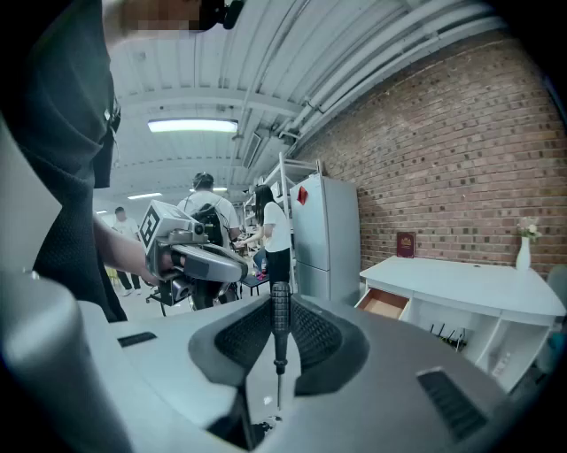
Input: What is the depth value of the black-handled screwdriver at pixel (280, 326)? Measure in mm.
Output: 99 mm
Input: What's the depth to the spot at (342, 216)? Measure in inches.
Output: 46.6 in
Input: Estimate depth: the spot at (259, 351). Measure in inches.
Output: 3.2 in
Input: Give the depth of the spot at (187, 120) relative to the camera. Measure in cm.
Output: 116.4 cm
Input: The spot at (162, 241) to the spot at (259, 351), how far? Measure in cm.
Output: 18.9 cm
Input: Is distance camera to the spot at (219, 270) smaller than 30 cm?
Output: yes
